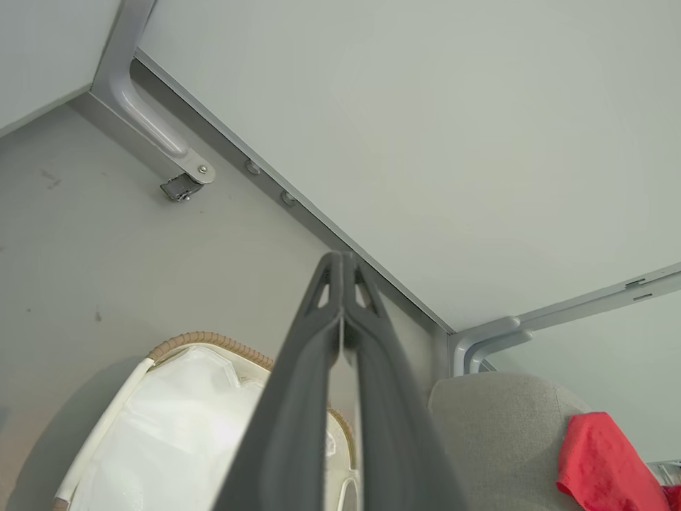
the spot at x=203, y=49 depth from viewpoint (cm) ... 52.9
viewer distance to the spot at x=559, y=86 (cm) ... 48.2
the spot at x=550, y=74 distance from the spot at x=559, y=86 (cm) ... 2.3
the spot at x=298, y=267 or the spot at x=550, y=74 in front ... spot at x=550, y=74
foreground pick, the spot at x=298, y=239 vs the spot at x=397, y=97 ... spot at x=397, y=97
